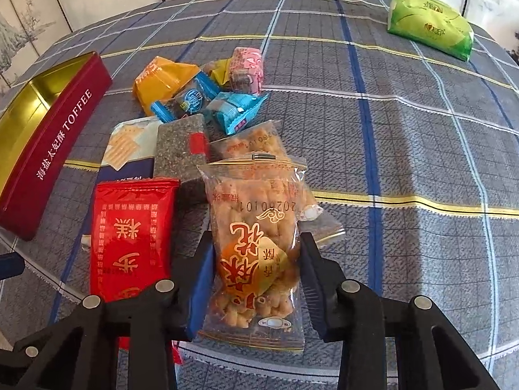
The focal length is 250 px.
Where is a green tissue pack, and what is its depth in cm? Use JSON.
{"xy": [430, 26], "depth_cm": 23.7}
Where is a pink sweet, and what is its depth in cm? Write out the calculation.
Position in the image: (249, 71)
Edge pixels: (227, 69), (263, 71)
Span in pixels = sqrt((263 - 227)^2 + (71 - 69)^2) = 36 px
Actual span ≈ 3.0 cm
Depth = focal length * actual span / span in pixels = 250 * 3.0 / 36 = 20.8 cm
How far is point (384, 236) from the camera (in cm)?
13.7
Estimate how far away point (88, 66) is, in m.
0.23
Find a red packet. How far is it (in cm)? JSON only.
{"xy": [131, 228], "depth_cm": 12.9}
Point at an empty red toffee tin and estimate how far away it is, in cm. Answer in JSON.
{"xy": [52, 146], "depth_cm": 18.7}
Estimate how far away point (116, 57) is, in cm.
32.9
